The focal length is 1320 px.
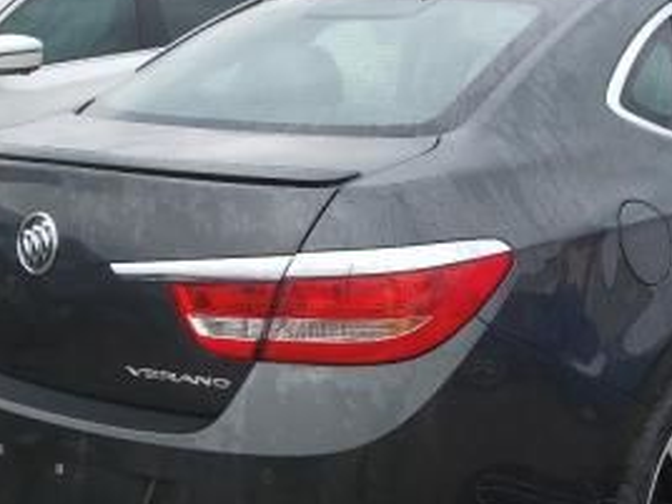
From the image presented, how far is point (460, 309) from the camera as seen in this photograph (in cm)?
242

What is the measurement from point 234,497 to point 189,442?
13 cm

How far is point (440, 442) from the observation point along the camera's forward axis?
2.39 m

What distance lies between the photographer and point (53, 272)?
2667 millimetres

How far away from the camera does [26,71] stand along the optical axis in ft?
19.9

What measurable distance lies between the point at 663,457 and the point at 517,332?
62 cm

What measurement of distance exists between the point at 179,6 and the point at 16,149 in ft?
13.7

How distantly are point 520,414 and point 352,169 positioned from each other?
0.57 metres

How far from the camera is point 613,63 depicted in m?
3.03

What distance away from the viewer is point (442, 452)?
7.87ft

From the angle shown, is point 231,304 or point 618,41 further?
point 618,41

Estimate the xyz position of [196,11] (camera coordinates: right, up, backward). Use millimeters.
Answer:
(-702, 1233, -7022)

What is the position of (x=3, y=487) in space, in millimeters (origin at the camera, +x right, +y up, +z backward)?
(-673, -484, -2779)

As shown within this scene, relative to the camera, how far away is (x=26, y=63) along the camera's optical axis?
5.94 metres

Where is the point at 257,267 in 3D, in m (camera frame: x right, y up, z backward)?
(-0.14, -0.03, -2.40)

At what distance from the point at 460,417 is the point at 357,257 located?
35cm

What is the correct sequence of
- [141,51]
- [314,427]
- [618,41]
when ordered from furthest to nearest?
[141,51]
[618,41]
[314,427]

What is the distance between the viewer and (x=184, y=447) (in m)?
2.46

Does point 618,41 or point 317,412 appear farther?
point 618,41

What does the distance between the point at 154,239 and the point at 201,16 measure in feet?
15.3

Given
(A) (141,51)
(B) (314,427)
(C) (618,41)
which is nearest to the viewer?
(B) (314,427)

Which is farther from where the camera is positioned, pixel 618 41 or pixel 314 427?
pixel 618 41

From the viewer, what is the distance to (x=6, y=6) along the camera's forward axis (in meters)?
6.33
